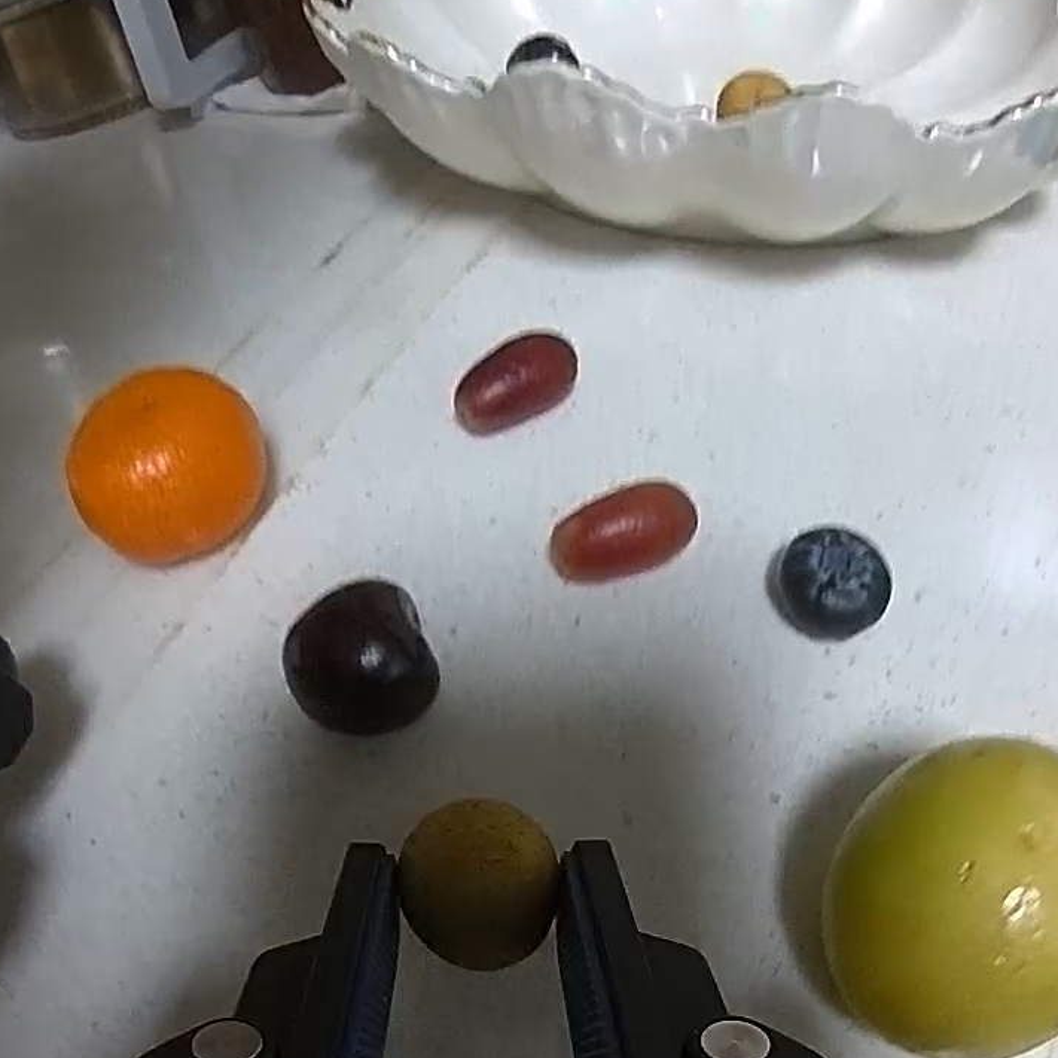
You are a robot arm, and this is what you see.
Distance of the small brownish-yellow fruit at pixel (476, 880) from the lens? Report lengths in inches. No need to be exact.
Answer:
4 inches
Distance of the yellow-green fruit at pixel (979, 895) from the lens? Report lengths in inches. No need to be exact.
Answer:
4 inches
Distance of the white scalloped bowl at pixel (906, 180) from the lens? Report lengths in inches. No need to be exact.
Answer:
7 inches
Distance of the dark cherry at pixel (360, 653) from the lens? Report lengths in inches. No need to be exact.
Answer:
6 inches
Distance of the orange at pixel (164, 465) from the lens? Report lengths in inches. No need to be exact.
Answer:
7 inches
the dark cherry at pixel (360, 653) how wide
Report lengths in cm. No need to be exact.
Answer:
3 centimetres
